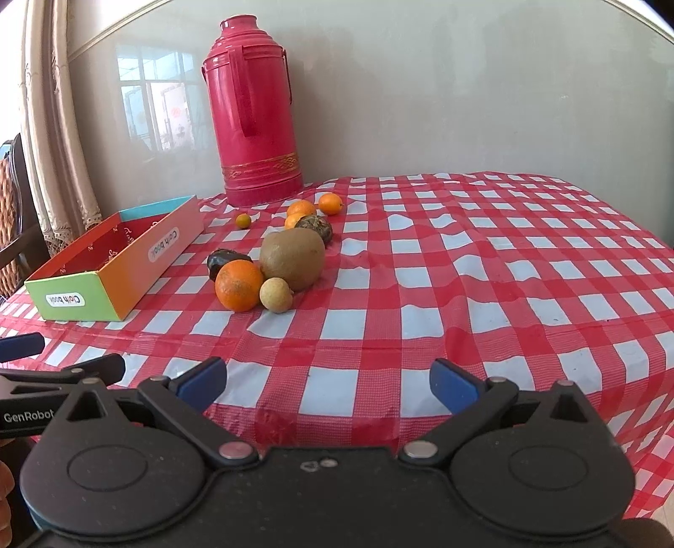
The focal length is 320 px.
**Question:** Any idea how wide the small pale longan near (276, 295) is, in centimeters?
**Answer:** It measures about 2.5 centimeters.

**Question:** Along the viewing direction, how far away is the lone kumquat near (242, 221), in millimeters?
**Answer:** Somewhere near 426 millimeters.

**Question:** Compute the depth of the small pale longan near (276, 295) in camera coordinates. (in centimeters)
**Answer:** That's 23.6 centimeters.

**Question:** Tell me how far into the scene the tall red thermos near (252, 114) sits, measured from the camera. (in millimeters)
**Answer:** Roughly 444 millimeters.

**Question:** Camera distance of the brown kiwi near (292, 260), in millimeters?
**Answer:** Depth: 252 millimeters.

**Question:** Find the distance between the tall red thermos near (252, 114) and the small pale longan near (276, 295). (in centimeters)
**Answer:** Straight line: 36.4 centimeters.

